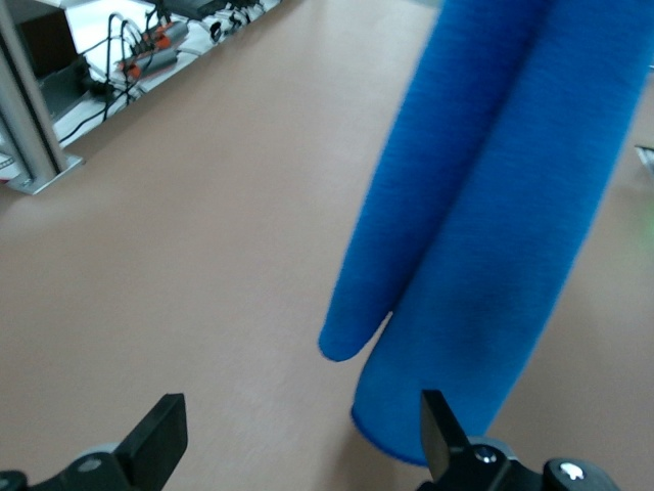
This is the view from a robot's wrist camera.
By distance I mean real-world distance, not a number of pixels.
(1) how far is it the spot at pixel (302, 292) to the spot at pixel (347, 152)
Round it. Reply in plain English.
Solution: Best guess: 0.30 meters.
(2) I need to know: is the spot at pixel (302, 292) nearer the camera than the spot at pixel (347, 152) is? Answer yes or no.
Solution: Yes
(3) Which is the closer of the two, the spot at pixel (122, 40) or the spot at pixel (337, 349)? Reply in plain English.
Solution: The spot at pixel (337, 349), it seems.
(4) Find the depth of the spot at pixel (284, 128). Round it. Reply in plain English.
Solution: 0.68 meters or so.
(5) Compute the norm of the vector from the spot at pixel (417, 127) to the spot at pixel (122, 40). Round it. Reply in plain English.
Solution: approx 0.75 meters
